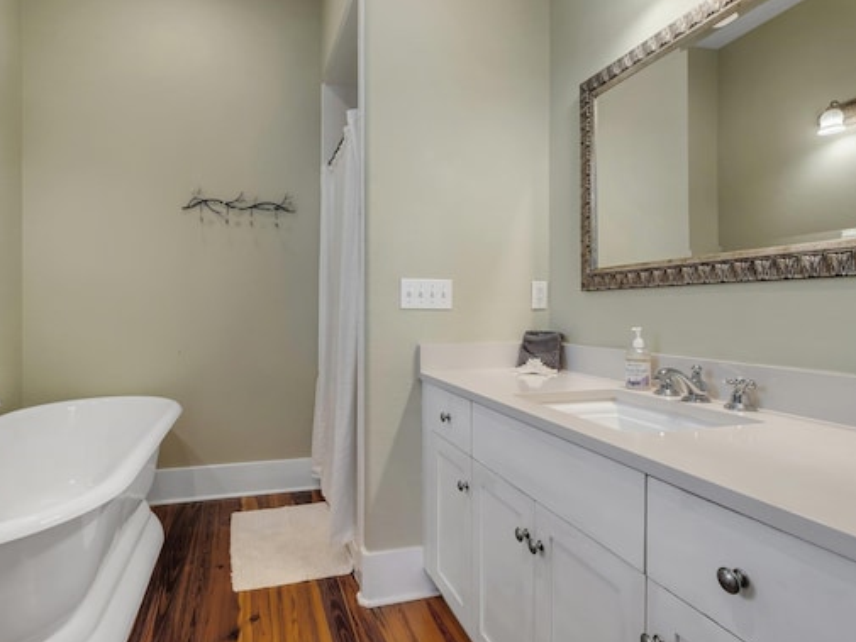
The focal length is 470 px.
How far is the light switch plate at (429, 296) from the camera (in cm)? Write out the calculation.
Edge pixels: (400, 293), (453, 294)
Physical size ≈ 20.2 cm
Size in the image = √((453 - 400)² + (294 - 293)²) = 53 px
Distance from the camera = focal length × physical size / size in the image = 470 × 20.2 / 53 = 179.1 cm
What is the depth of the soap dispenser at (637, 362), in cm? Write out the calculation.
Edge pixels: (638, 326), (638, 389)
Physical size ≈ 18.7 cm
Size in the image = 389 - 326 = 63 px
Distance from the camera = focal length × physical size / size in the image = 470 × 18.7 / 63 = 139.5 cm
